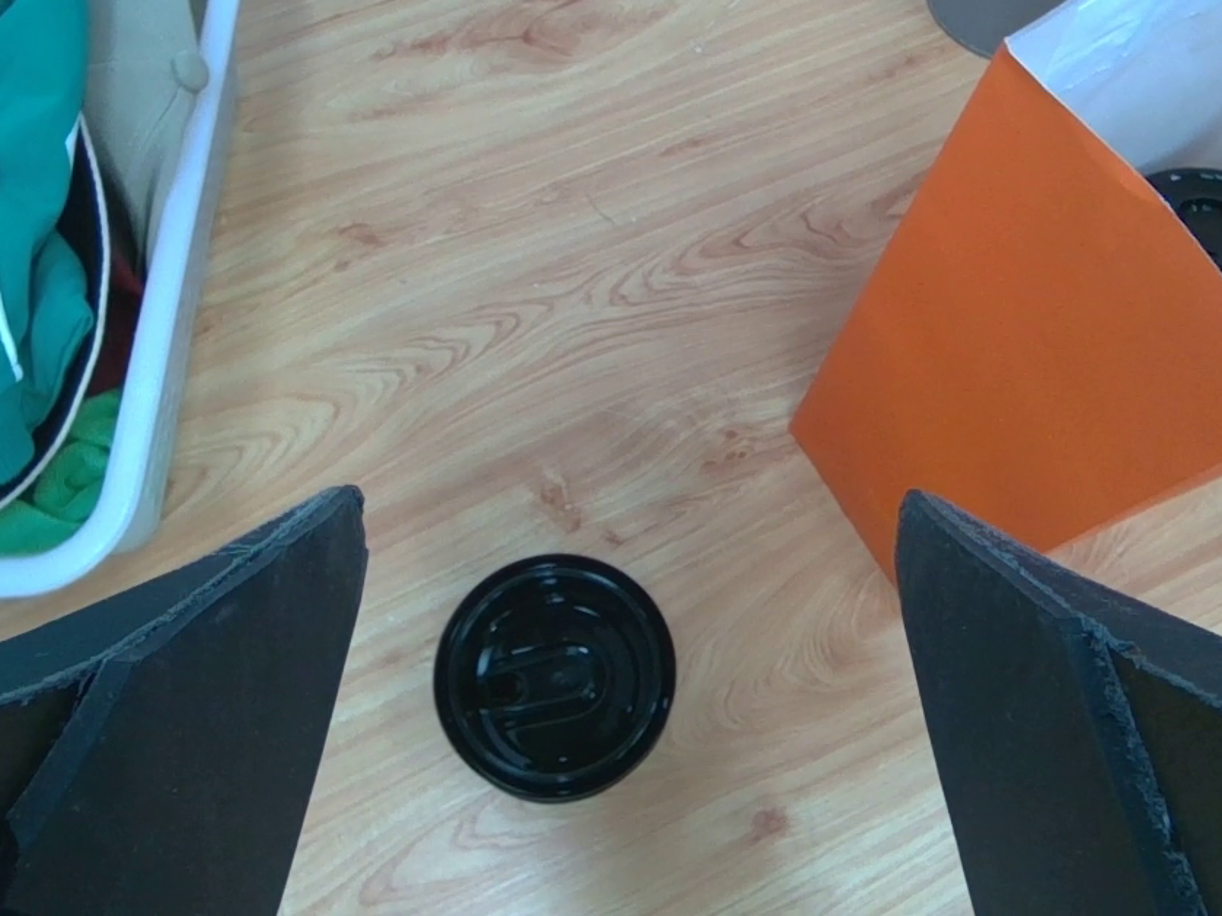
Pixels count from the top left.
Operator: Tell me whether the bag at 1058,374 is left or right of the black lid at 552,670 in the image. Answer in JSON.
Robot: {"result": "right"}
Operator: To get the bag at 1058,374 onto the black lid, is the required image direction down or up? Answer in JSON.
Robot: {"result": "down"}
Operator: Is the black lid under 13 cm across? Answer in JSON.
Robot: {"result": true}
